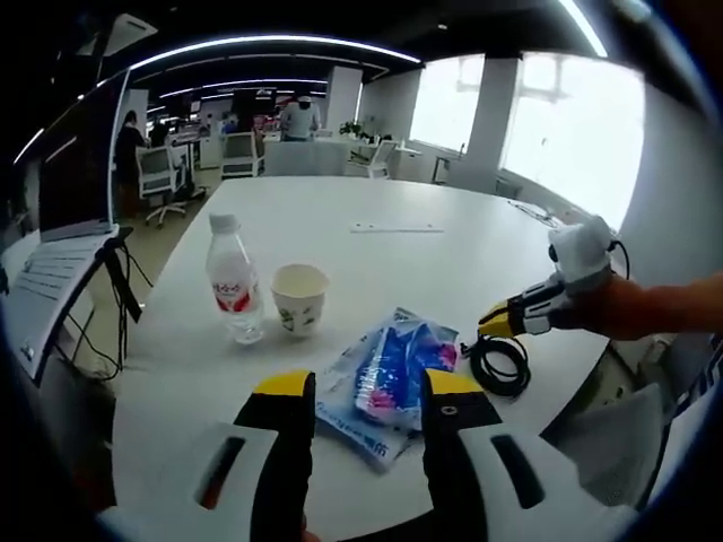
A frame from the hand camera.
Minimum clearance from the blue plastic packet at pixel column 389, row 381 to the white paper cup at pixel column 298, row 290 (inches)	2.7
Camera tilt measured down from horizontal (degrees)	34
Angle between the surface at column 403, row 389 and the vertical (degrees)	77
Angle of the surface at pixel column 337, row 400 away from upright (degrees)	83
